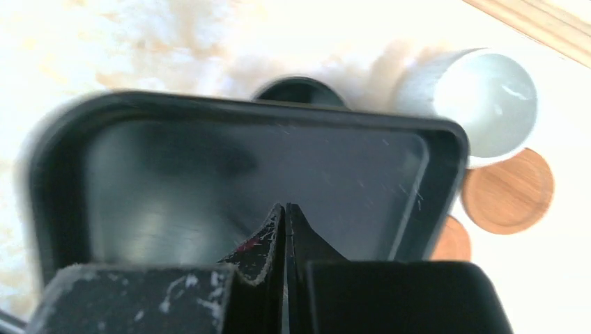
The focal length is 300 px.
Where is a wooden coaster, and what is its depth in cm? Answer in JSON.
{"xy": [507, 191], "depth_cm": 29.9}
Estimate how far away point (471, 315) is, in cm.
3.1
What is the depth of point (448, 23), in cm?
28.4
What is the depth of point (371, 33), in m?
0.28
